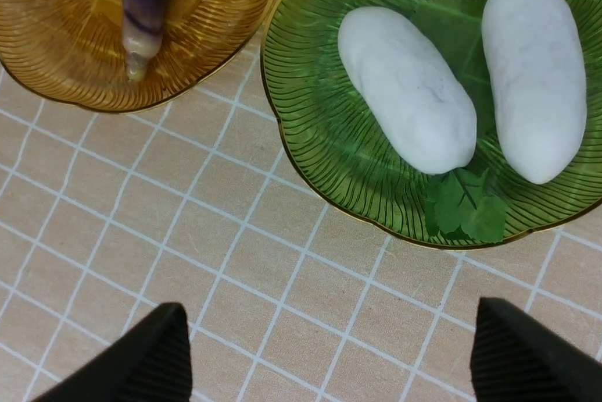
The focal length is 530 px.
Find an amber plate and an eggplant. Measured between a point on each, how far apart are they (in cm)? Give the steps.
Amber plate: at (51, 21), depth ≈ 41.3 cm
Eggplant: at (146, 1), depth ≈ 38.8 cm
Offset across the image ≈ 8.2 cm
Depth offset = 41.3 - 38.8 = 2.5 cm
Straight-line distance = √(offset across the image² + depth offset²) = √(8.2² + 2.5²) = 8.6 cm
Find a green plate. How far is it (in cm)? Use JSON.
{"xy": [345, 159], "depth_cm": 35.9}
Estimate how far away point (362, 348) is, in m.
0.35
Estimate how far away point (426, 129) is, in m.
0.31
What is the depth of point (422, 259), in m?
0.35
